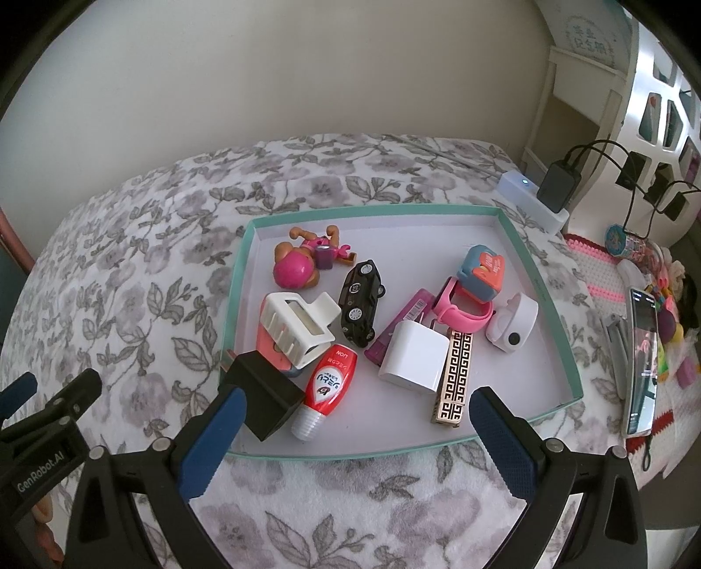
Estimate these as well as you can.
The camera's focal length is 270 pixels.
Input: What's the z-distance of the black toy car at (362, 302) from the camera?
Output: Roughly 21.0 centimeters.
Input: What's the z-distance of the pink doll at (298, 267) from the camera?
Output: Roughly 22.6 centimeters.
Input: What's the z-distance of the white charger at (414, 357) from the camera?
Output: Roughly 18.4 centimeters.
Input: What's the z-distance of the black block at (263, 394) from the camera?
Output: Roughly 16.2 centimeters.
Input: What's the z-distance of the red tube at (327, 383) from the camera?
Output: Roughly 18.9 centimeters.
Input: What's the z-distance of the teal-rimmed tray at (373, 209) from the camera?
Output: Roughly 27.8 centimeters.
